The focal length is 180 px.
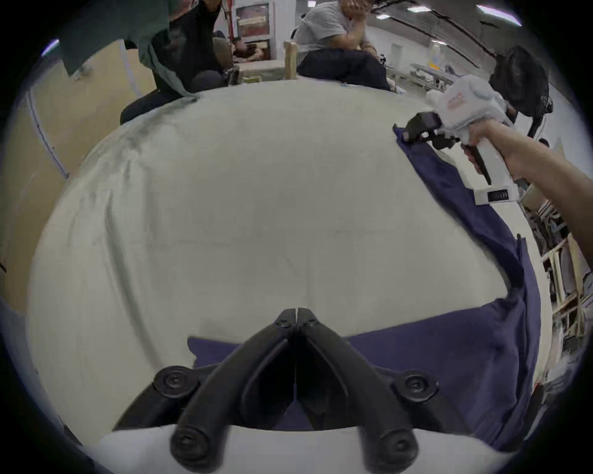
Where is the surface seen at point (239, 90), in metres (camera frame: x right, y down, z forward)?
(-0.187, -0.484, 0.426)

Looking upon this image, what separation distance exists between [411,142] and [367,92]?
368mm

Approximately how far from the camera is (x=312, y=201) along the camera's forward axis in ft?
0.59

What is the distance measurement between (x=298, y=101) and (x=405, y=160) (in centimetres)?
29.1

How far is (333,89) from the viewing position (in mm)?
431

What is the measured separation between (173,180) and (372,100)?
559mm

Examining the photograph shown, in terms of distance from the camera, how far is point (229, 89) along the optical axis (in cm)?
44.2

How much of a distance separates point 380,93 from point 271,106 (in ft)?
1.60

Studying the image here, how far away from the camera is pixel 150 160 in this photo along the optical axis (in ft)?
0.76

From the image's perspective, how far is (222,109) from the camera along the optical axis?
0.33 meters

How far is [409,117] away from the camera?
0.35m

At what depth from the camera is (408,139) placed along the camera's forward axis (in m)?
0.27

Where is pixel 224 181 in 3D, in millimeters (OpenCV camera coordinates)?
(-88, -69, 197)

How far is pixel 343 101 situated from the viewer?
1.182 feet

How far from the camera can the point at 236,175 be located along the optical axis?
20.0 cm

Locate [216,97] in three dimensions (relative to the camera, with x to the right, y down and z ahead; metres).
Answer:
(-0.257, -0.448, 0.404)
